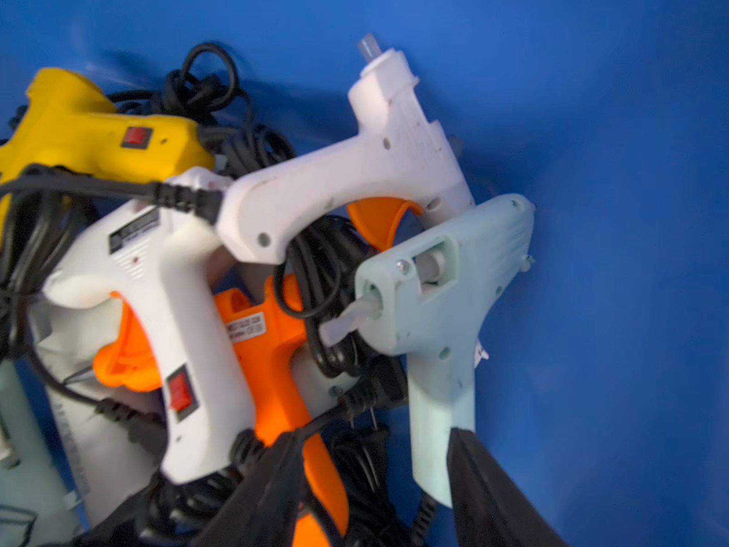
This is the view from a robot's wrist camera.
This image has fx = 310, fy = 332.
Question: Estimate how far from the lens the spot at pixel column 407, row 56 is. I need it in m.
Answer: The camera is 0.123 m from the spot at pixel column 407, row 56.

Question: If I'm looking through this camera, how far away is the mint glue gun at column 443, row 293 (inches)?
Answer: 4.2 in.

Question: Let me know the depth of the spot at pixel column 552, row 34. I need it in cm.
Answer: Around 9.9 cm.

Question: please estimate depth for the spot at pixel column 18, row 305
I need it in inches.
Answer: 5.0 in or so.

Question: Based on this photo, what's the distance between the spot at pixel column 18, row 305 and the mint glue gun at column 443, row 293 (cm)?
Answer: Approximately 17.3 cm.

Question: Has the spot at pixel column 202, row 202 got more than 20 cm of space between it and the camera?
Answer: No.

